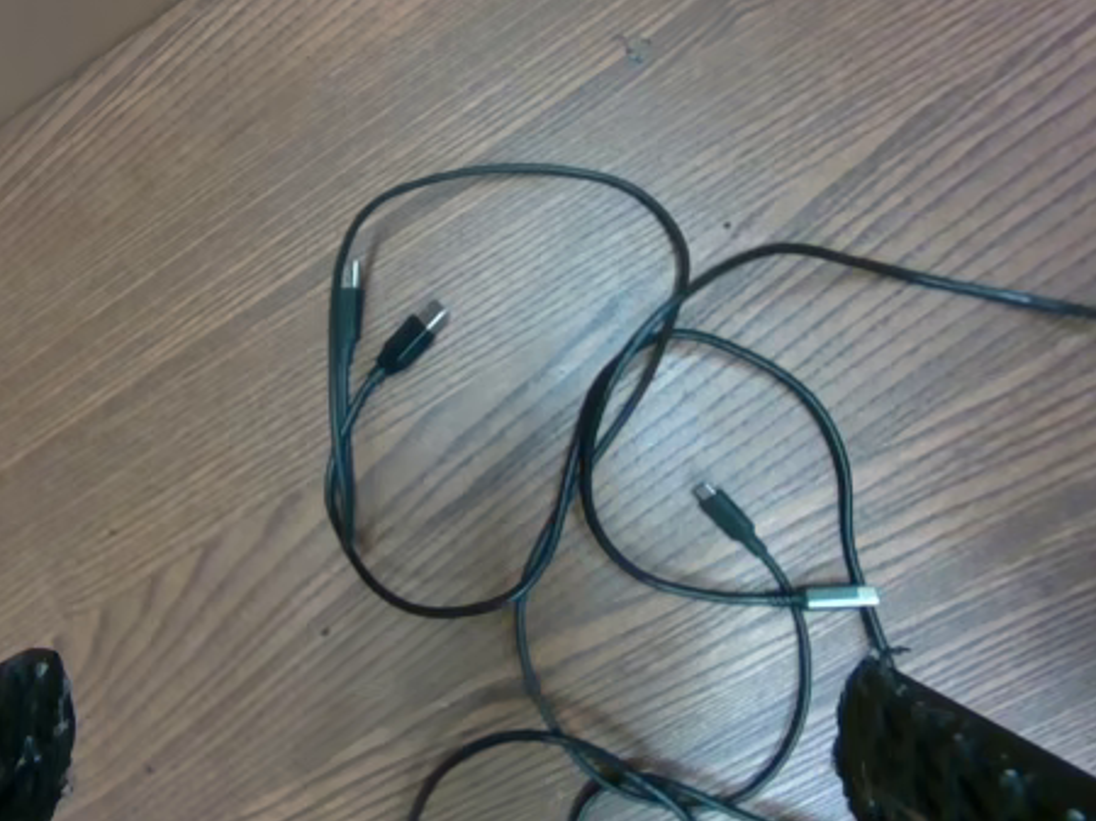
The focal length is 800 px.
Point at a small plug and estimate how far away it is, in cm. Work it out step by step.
Pixel: (422, 327)
Endpoints: (386, 369), (441, 304)
Apparent span = sqrt((441 - 386)^2 + (369 - 304)^2) = 85 px
Physical span: about 4.1 cm
Distance = focal length * physical span / apparent span = 800 * 4.1 / 85 = 38.6 cm
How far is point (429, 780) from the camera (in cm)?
36.8
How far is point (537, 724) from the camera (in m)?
0.362
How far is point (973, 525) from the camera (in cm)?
34.1
